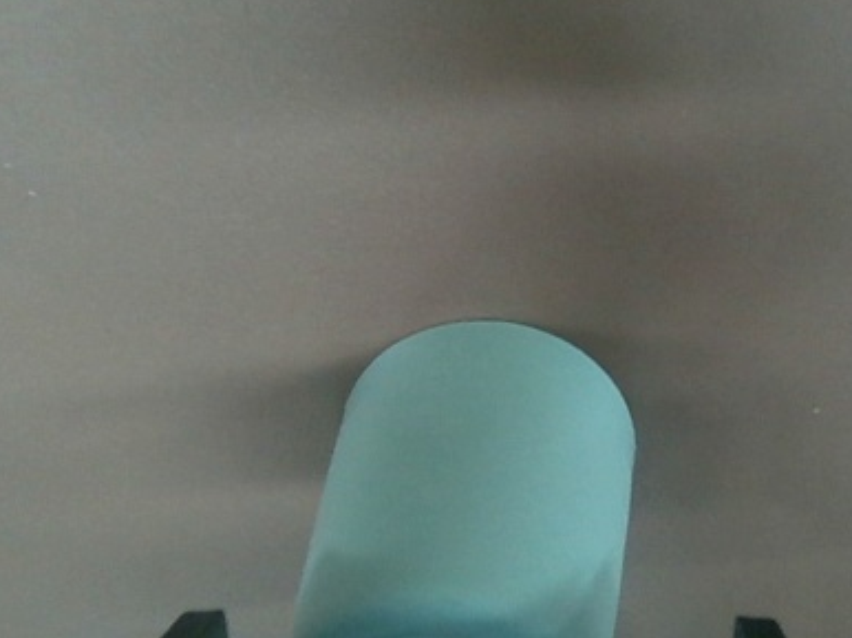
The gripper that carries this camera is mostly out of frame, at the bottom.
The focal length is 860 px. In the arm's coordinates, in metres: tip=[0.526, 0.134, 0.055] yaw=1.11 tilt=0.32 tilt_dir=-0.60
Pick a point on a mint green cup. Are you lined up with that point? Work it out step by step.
Mint green cup: pixel (464, 590)
Spot straight below the gripper: (490, 636)
Error right in the image ≈ -0.002 m
Error up in the image ≈ 0.026 m
Image right, in the arm's axes = (cos(yaw), sin(yaw)) = (cos(1.11), sin(1.11)) = (0.445, 0.896)
Image up, in the arm's axes = (-sin(yaw), cos(yaw)) = (-0.896, 0.445)
Move = error right × image right + error up × image up = -0.002 × (0.445, 0.896) + 0.026 × (-0.896, 0.445) = (-0.024, 0.010) m
Target = tip + move = (0.526, 0.134) + (-0.024, 0.010) = (0.502, 0.144) m
Length of the move = √((-0.024)² + 0.010²) = 0.026 m
Lined up (within 0.02 m)? 0.026 ≥ 0.02, so no
